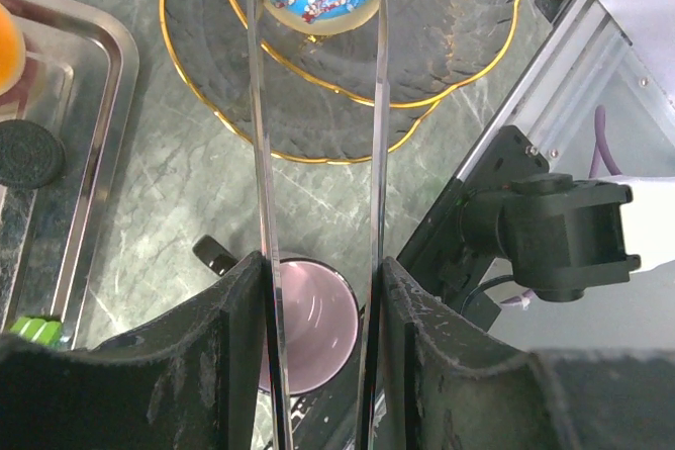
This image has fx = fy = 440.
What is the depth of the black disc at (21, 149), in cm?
28.5
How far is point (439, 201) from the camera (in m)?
0.411
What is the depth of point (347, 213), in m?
0.381
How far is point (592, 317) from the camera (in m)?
0.486
